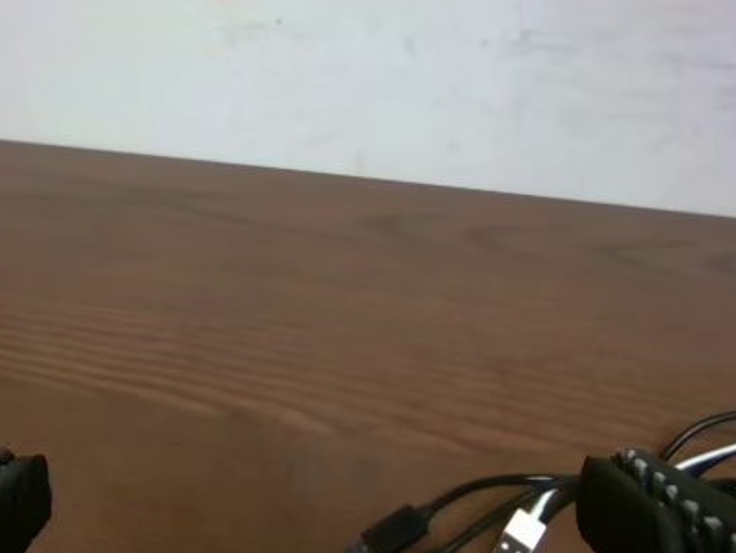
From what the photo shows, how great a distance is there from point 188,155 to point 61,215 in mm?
165

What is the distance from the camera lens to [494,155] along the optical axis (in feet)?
1.931

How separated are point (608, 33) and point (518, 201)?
16.2cm

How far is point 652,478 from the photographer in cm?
8.4

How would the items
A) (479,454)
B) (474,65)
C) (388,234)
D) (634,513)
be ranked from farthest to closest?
(474,65), (388,234), (479,454), (634,513)

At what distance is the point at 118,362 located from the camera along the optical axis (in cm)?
34.7

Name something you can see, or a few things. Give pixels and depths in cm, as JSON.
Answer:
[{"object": "white wall", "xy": [461, 52], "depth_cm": 54.2}]

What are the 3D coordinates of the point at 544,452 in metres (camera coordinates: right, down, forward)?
(0.092, 0.093, 0.323)

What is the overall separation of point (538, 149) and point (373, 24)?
195mm

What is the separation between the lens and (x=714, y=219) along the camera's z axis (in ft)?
1.946

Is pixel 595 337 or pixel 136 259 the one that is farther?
pixel 136 259

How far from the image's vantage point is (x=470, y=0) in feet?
1.708

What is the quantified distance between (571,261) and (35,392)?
0.402m

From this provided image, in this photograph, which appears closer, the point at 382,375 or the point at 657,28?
the point at 382,375

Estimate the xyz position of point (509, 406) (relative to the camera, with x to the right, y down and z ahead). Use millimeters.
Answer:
(80, 75, 350)

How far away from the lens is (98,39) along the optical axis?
22.19 inches

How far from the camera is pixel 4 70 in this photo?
586 mm

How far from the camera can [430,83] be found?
21.98 inches
